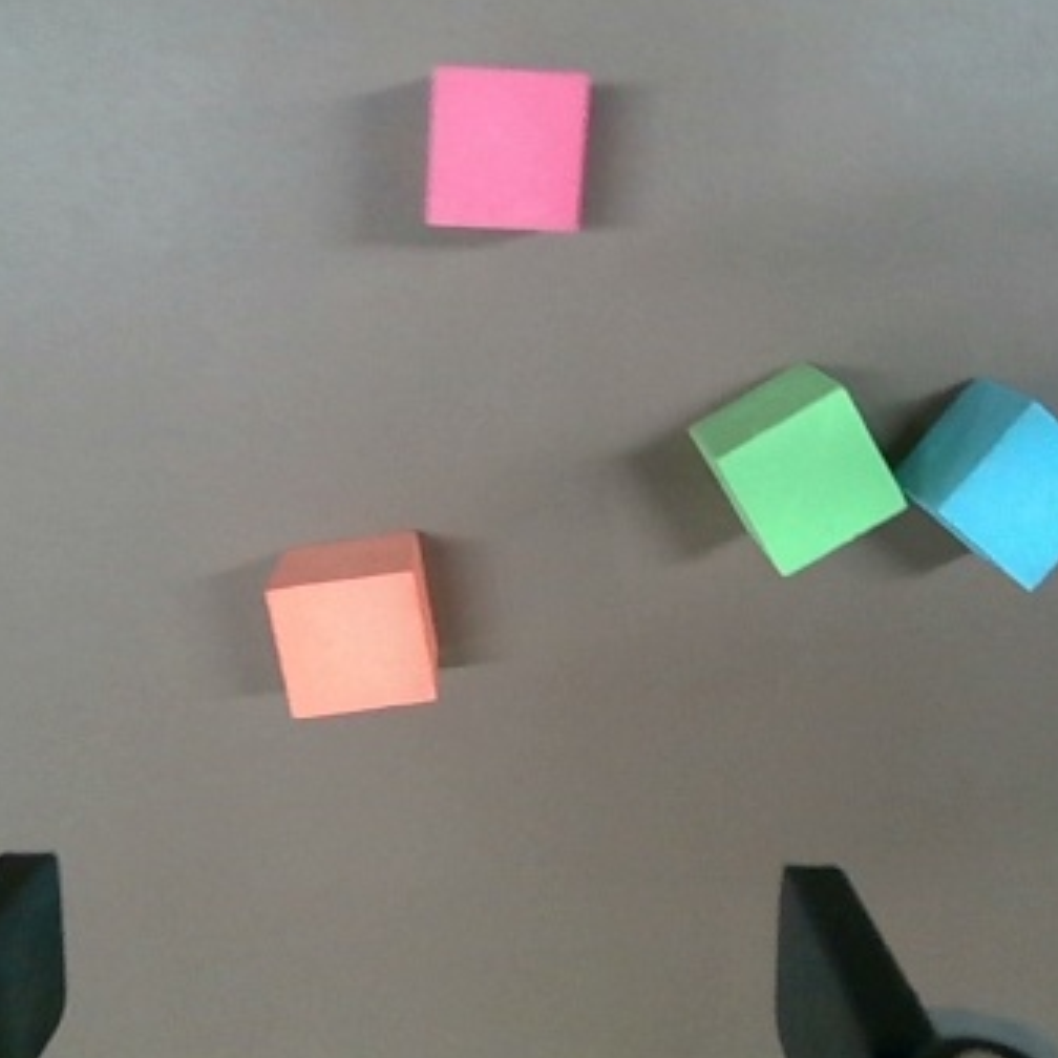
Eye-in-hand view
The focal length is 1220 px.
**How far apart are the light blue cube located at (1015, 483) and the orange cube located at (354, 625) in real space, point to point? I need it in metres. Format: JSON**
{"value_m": 0.285}

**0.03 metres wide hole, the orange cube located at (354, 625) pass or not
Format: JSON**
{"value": false}

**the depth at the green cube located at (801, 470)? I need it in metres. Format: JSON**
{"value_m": 0.508}

